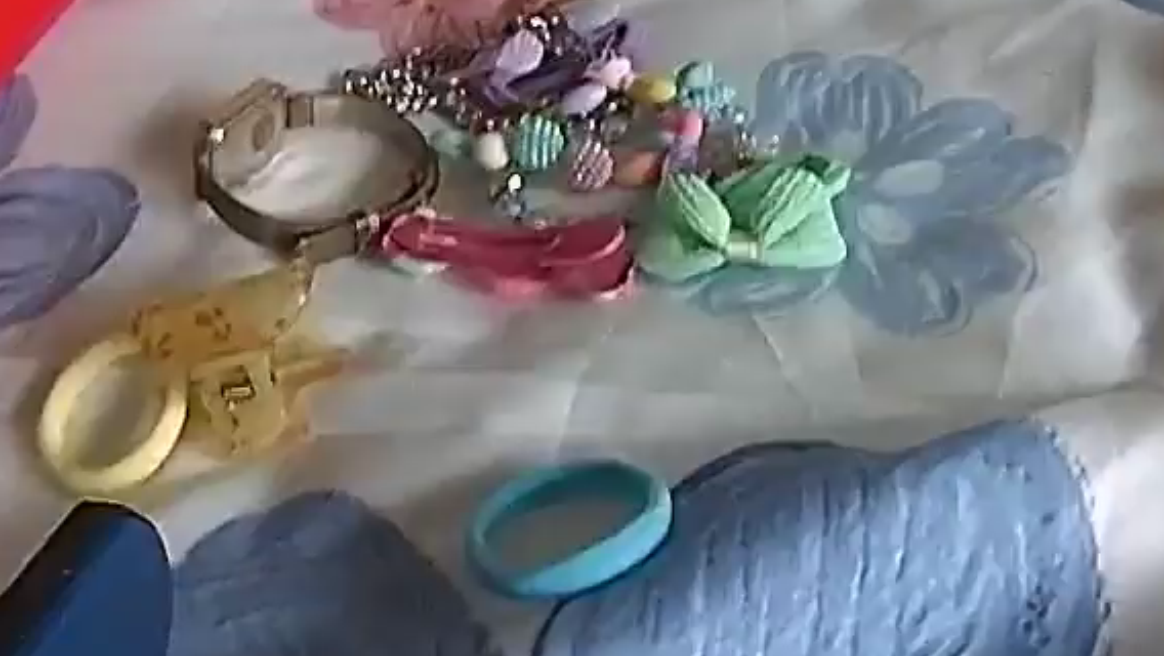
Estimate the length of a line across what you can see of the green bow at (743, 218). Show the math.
True size ≈ 4.5 cm
Edge pixels: (638, 228), (832, 211)
Size in the image = √((832 − 638)² + (228 − 211)²) = 195 px
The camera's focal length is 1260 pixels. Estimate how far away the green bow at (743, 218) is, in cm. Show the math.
Depth = focal length × true size / size in the image = 1260 × 4.5 / 195 = 29.1 cm
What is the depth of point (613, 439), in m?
0.24
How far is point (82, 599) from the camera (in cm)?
9.0
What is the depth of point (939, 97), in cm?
34.4
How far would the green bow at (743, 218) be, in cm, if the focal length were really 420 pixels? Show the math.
Depth = focal length × true size / size in the image = 420 × 4.5 / 195 = 9.7 cm
